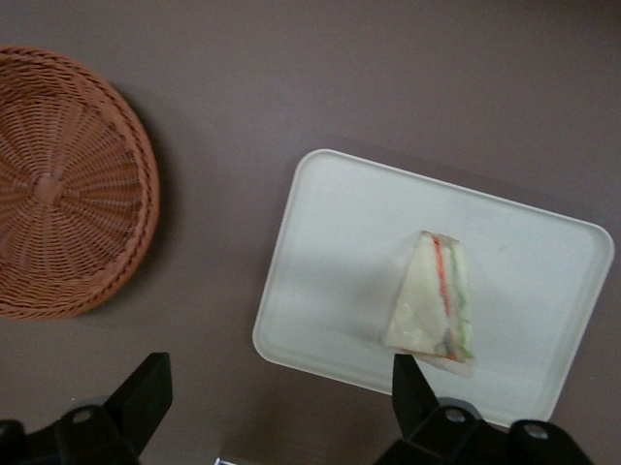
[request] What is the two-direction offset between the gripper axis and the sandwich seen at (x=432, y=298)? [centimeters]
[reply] 14.8 to the right, then 6.0 down
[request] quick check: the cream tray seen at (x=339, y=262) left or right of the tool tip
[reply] right
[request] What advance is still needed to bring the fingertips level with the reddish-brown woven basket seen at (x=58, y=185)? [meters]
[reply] 0.298
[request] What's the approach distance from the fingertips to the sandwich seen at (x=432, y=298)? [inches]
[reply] 10.0
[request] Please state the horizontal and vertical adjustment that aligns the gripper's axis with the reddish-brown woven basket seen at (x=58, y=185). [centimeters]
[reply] 28.9 to the left, then 6.6 up
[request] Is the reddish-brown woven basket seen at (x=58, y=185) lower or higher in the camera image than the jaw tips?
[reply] Higher.
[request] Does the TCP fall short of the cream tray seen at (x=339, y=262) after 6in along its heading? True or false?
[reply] True.
